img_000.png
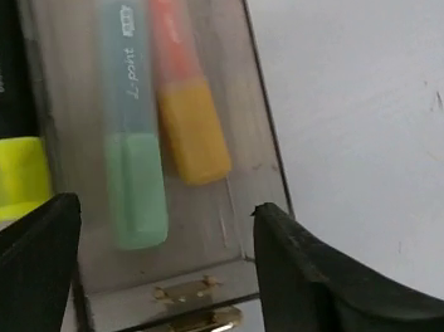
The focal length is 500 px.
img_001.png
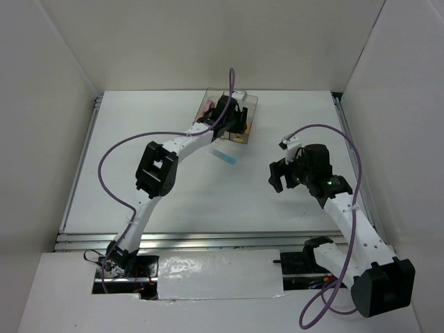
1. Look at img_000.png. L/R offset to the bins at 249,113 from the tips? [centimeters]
right 3.7
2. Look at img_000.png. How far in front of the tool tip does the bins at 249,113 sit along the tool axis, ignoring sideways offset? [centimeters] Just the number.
8.6
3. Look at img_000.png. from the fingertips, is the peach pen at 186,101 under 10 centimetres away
yes
